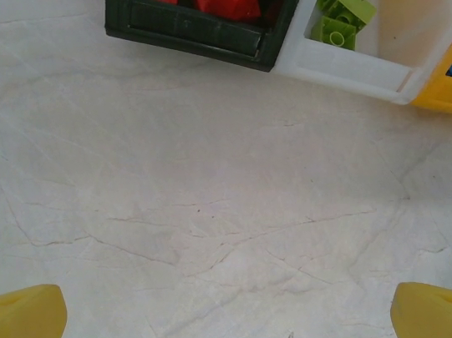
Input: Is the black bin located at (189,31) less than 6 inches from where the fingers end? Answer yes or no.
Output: no
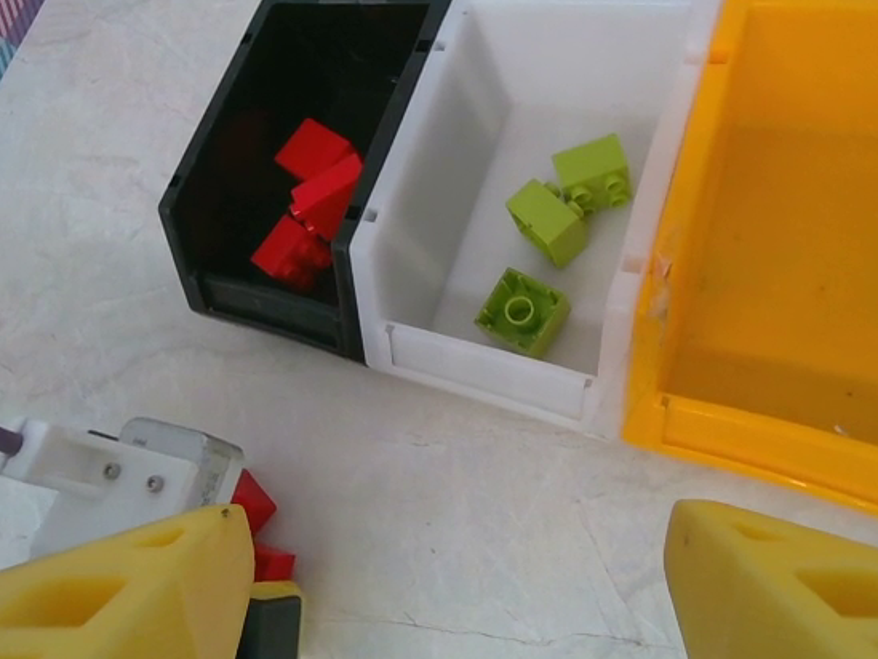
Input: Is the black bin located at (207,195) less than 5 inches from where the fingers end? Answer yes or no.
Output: no
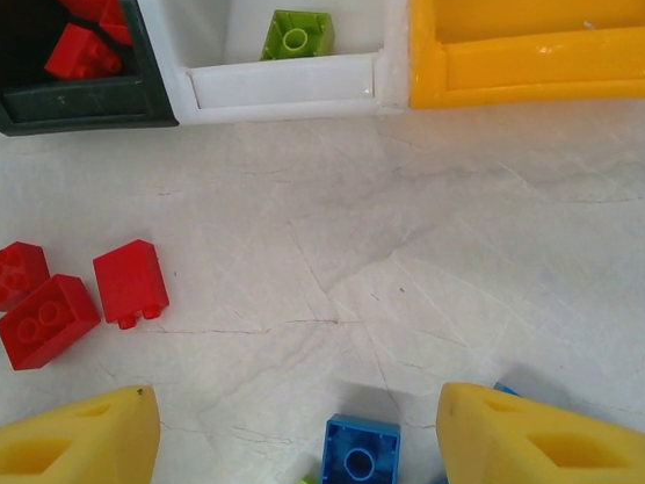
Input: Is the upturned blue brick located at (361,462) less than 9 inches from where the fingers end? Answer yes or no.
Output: yes
